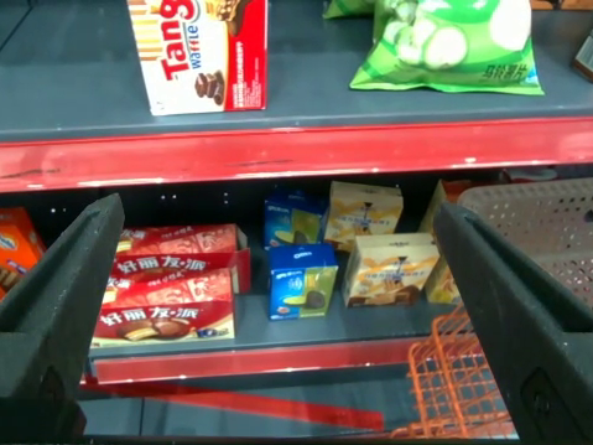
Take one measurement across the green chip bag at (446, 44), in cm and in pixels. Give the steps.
Physical span ~ 13.0 cm
Edges: (375, 42), (531, 48)
Span in the image = sqrt((531 - 375)**2 + (48 - 42)**2) = 156 px
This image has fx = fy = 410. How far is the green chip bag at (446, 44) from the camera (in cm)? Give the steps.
Distance from the camera = focal length * physical span / span in the image = 410 * 13.0 / 156 = 34.2 cm
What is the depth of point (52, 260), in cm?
9.0
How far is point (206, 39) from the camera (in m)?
0.276
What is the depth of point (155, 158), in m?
0.307
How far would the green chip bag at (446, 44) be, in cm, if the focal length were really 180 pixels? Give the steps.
Distance from the camera = focal length * physical span / span in the image = 180 * 13.0 / 156 = 15.0 cm
